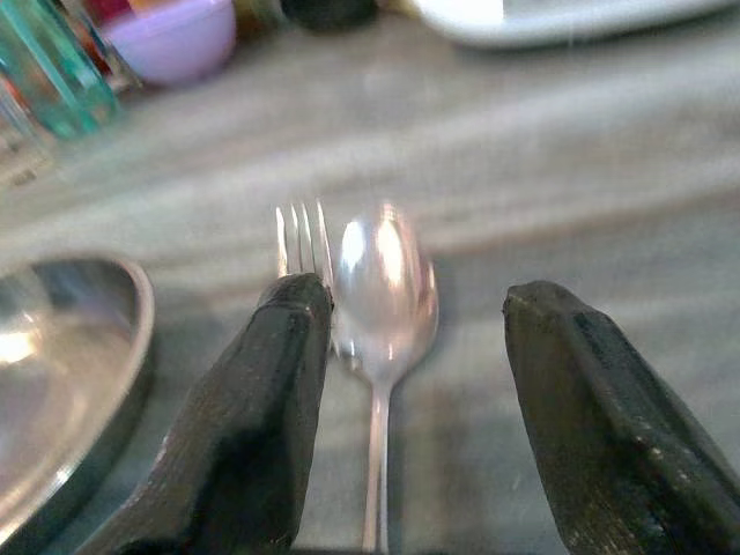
Which one is more distant from the lens: the spot at (266, 134) or the steel bowl near (58, 370)? the spot at (266, 134)
I'm wondering how far the steel bowl near (58, 370) is from the spoon near (382, 290). roughly 4.8 inches
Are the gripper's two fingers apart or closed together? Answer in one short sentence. The gripper's two fingers are apart.
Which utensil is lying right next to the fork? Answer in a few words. a metal spoon
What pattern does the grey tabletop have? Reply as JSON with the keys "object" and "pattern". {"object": "tabletop", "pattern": "streaked"}
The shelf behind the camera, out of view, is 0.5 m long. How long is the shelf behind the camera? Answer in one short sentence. The shelf is 0.5 m long.
